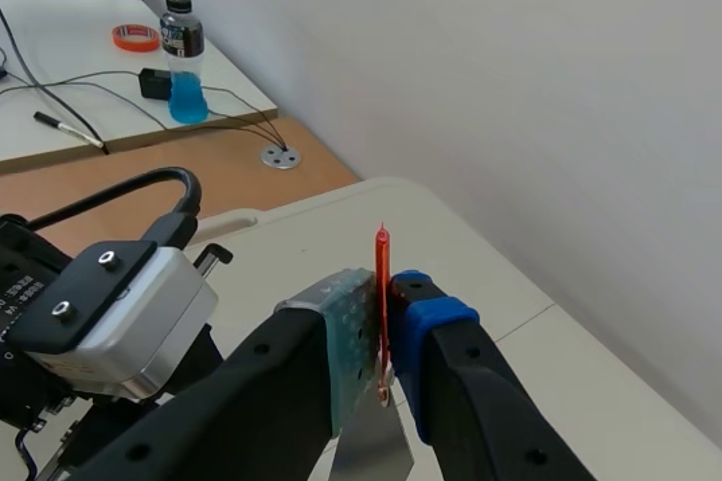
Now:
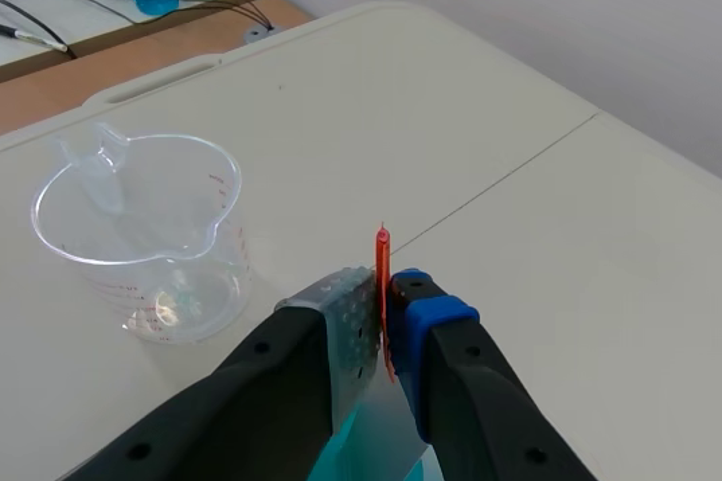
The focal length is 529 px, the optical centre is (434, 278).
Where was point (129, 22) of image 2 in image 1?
[161, 127]
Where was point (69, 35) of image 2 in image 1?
[106, 132]
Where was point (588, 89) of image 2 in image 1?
[548, 263]
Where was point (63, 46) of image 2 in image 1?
[100, 142]
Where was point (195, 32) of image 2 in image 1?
[217, 144]
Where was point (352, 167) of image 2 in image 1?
hidden
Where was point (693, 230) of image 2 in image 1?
[612, 418]
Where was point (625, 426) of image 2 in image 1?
out of view
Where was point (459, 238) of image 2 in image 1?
hidden
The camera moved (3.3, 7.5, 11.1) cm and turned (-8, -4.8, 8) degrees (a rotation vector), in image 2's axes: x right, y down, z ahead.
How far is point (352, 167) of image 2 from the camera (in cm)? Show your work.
Same point in image 1: hidden, so can't triangulate
Depth by eye ≈ 40.7 cm
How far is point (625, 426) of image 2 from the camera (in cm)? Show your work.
Same point in image 1: out of view, so can't triangulate
Depth by eye ≈ 30.4 cm
